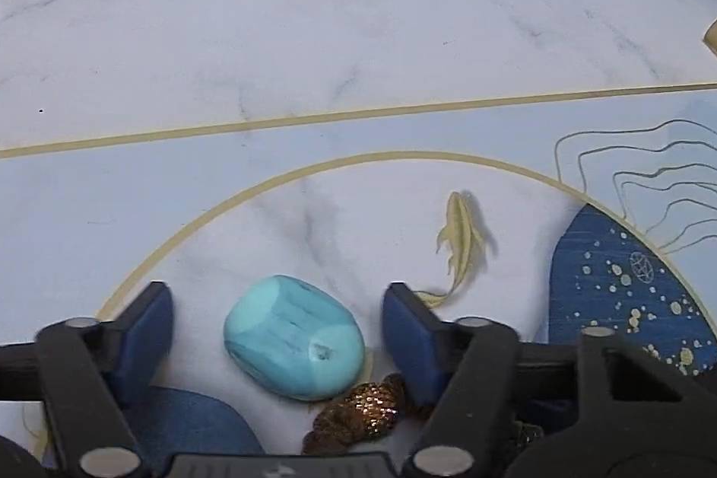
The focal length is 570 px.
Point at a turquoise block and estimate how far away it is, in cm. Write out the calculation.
Position in the image: (290, 333)
Endpoints: (260, 383), (331, 297)
Size in the image = sqrt((331 - 260)**2 + (383 - 297)**2) = 112 px
Physical size ~ 3.1 cm
Depth = focal length * physical size / size in the image = 570 * 3.1 / 112 = 15.8 cm
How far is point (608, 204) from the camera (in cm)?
20.0
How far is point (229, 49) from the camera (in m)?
0.235
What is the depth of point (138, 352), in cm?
11.2
